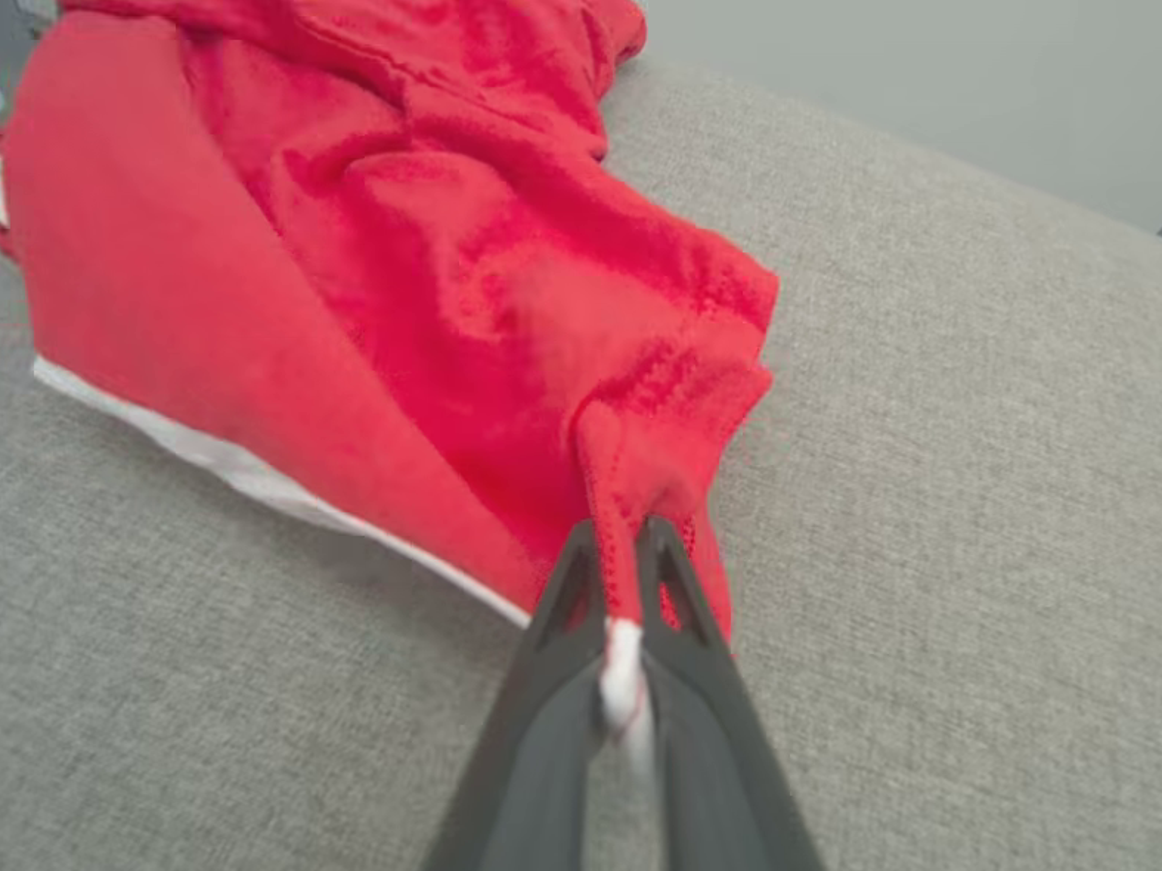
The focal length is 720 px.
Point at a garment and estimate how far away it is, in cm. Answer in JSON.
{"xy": [361, 290], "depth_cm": 15.5}
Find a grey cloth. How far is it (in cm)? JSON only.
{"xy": [73, 706], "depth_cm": 12.2}
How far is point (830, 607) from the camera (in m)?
0.152
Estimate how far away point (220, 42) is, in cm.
19.3
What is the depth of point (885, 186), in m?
0.262
